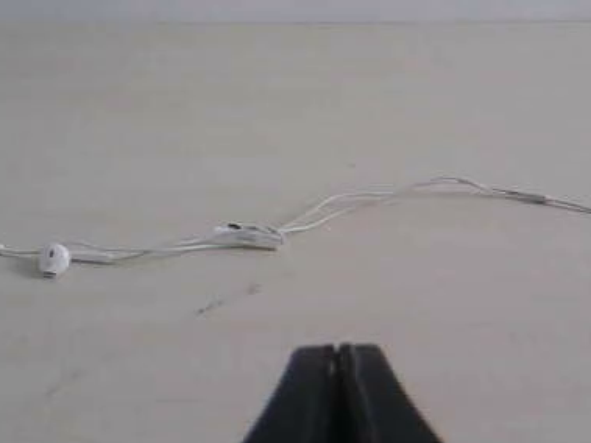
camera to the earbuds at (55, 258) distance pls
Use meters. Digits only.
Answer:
0.402
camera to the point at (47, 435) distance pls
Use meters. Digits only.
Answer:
0.322
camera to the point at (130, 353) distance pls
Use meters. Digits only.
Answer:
0.358
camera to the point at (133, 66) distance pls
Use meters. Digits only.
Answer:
0.595
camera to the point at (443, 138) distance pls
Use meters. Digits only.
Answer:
0.512
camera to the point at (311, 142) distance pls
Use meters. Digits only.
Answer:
0.506
